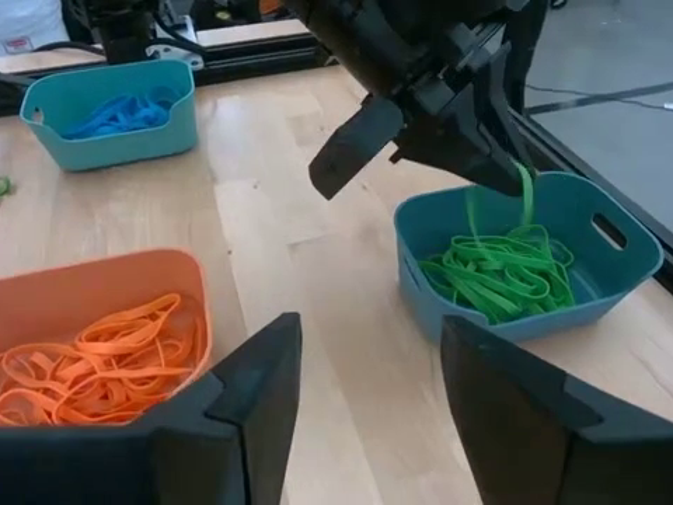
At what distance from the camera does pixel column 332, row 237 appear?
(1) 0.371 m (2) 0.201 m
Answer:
1
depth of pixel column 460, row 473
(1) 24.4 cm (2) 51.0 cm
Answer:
1
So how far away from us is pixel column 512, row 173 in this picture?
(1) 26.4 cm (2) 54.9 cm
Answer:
1
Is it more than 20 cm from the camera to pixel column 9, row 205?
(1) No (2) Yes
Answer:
2
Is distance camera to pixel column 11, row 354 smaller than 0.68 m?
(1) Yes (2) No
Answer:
1
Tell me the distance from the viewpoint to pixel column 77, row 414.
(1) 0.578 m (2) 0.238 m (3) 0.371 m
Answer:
2
